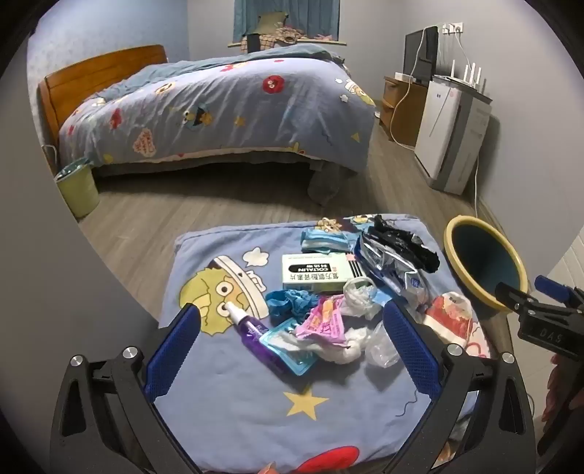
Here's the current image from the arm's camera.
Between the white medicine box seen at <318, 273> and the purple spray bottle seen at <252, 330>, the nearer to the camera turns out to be the purple spray bottle.
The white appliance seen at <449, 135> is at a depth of 31.6 inches.
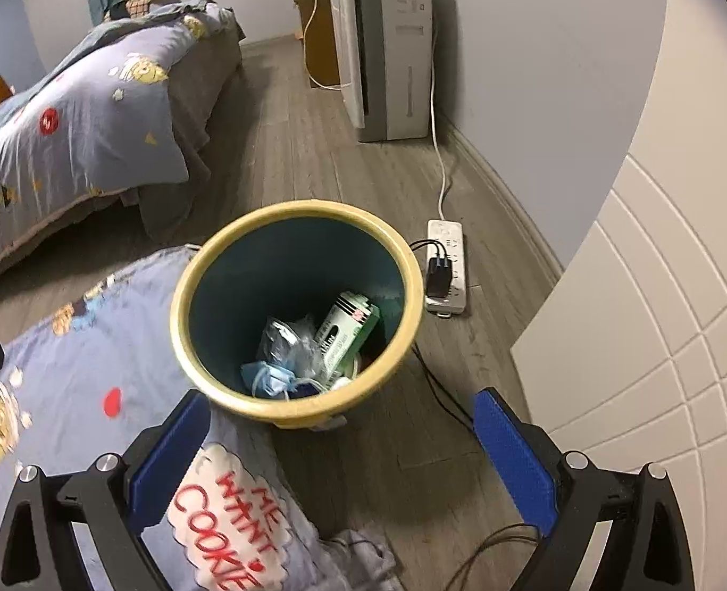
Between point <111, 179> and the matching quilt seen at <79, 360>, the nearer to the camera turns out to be the matching quilt seen at <79, 360>.
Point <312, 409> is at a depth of 9.6 inches.
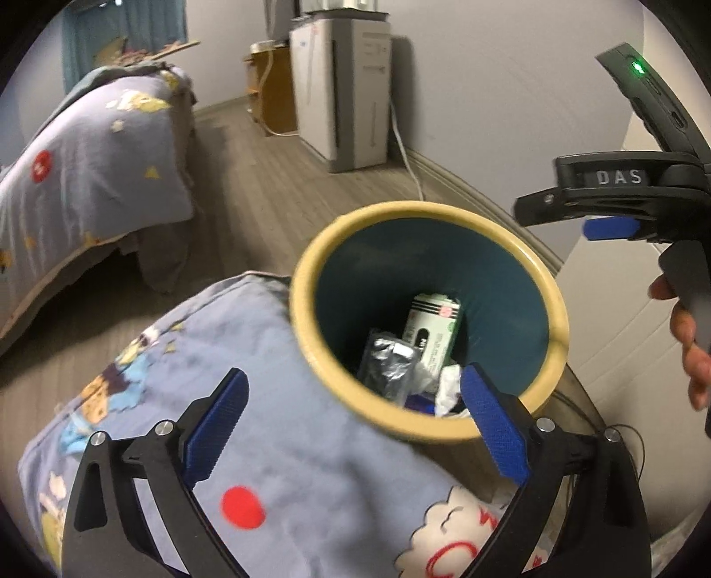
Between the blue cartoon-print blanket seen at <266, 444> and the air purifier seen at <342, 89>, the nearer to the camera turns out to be the blue cartoon-print blanket.
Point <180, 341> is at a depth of 8.5 inches.
